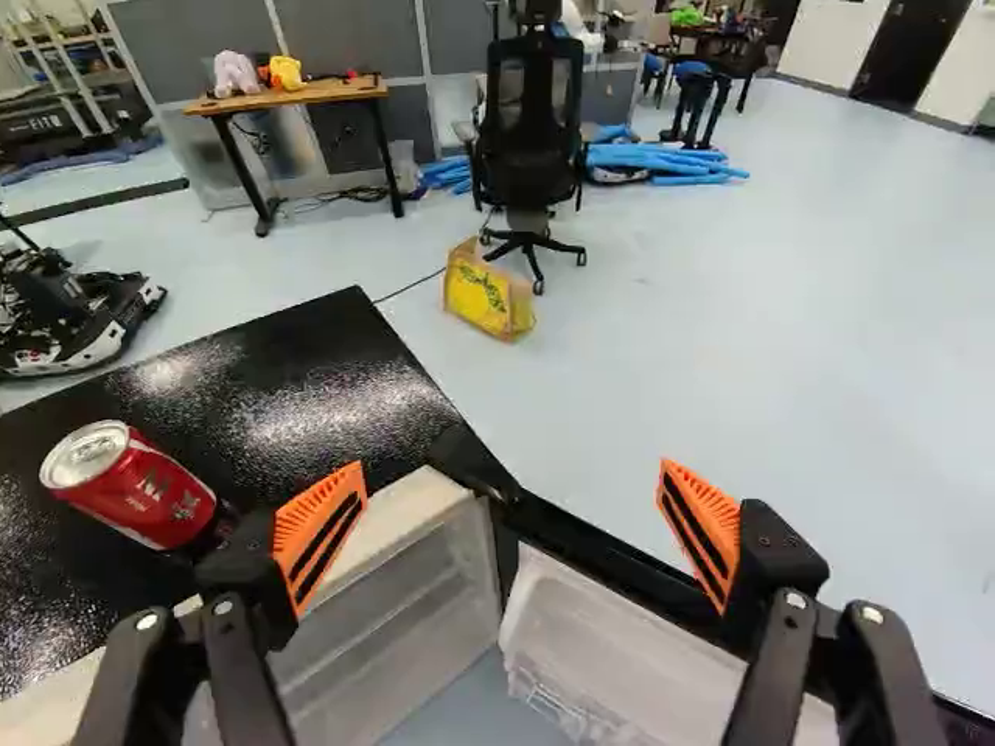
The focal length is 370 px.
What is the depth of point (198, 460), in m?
0.361
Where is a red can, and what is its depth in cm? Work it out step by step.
Position in the image: (139, 487)
Edges: (108, 526), (151, 447)
Apparent span = √((151 − 108)² + (526 − 447)²) = 90 px
Real span ≈ 6.5 cm
Distance = focal length × real span / apparent span = 370 × 6.5 / 90 = 26.7 cm
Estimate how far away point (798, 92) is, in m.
4.504
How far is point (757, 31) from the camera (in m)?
3.731
